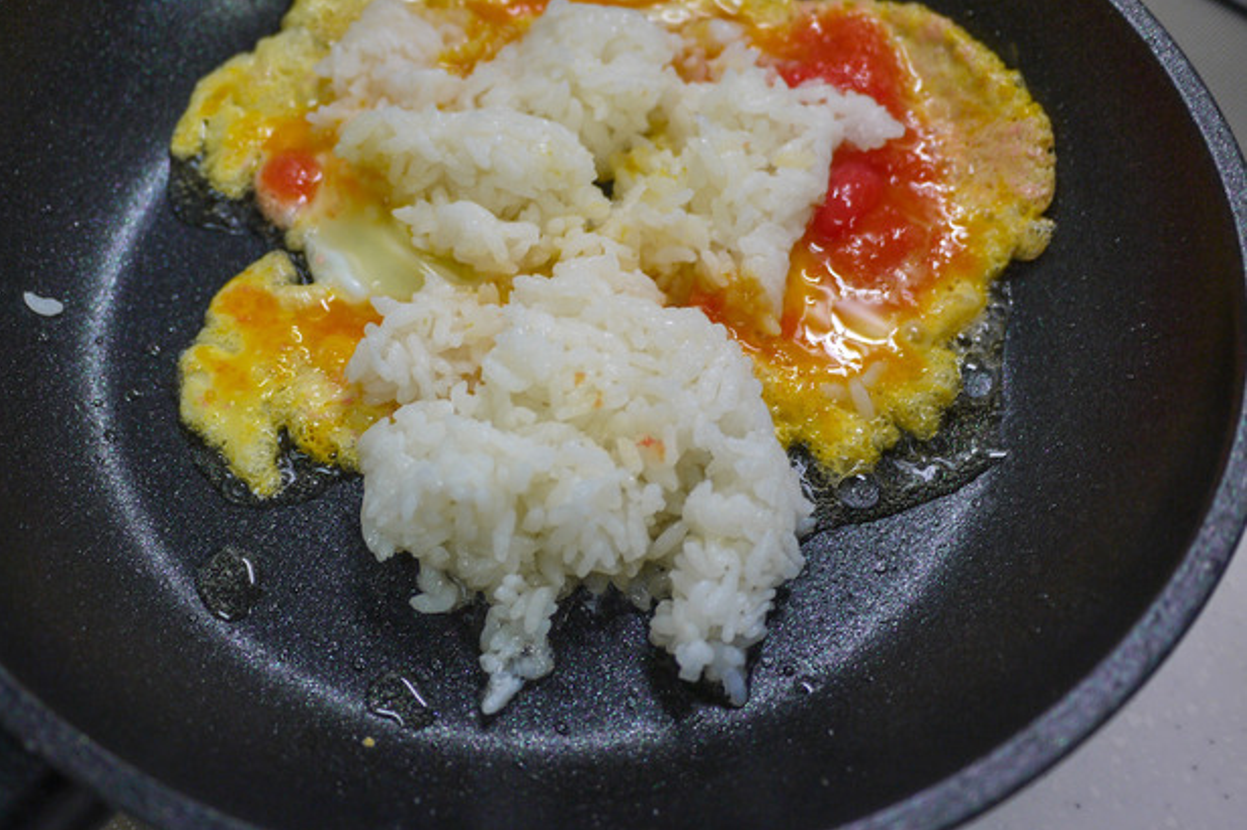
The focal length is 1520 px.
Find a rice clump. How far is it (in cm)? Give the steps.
Pixel: (586, 318)
Opposite edges: (549, 671), (567, 3)
Apparent size = sqrt((567 - 549)^2 + (671 - 3)^2) = 668 px
Physical size ≈ 12.0 cm
Distance from the camera = focal length * physical size / apparent size = 1520 * 12.0 / 668 = 27.3 cm
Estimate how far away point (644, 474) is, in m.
0.26
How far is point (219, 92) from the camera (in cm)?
31.6
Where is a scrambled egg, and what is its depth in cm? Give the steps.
Pixel: (841, 266)
Opposite edges: (179, 156), (1053, 187)
Apparent size = sqrt((1053 - 179)^2 + (187 - 156)^2) = 875 px
Physical size ≈ 17.1 cm
Distance from the camera = focal length * physical size / apparent size = 1520 * 17.1 / 875 = 29.7 cm
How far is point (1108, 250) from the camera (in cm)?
28.6
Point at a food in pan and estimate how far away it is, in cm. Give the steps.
Pixel: (600, 266)
Opposite edges: (211, 308), (1049, 223)
Apparent size = sqrt((1049 - 211)^2 + (308 - 223)^2) = 842 px
Physical size ≈ 16.0 cm
Distance from the camera = focal length * physical size / apparent size = 1520 * 16.0 / 842 = 28.9 cm
